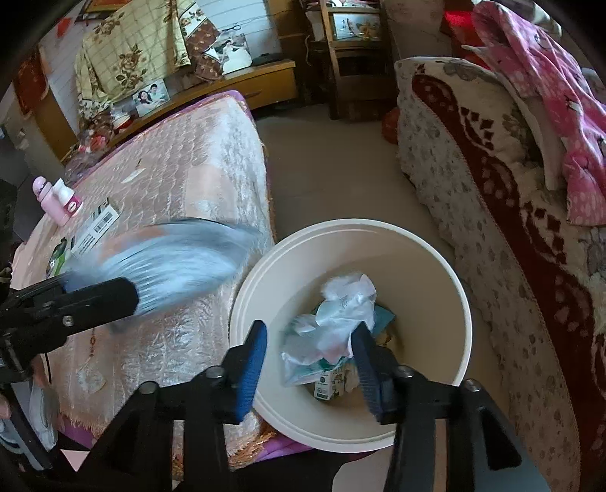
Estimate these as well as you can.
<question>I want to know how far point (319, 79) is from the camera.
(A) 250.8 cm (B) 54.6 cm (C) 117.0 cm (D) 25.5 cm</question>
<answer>C</answer>
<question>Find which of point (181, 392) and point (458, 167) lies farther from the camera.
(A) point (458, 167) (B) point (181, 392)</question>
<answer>A</answer>
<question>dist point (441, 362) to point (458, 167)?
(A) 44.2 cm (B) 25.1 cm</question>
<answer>A</answer>
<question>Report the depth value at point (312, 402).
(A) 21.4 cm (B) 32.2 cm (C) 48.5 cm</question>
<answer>B</answer>
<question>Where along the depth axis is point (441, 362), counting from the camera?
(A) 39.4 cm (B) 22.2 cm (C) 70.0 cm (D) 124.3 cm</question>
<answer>B</answer>
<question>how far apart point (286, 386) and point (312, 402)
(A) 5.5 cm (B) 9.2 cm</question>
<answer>A</answer>
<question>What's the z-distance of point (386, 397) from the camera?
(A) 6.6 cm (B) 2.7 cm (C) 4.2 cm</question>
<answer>A</answer>
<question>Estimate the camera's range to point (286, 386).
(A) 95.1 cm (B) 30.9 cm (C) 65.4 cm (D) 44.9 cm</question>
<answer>B</answer>
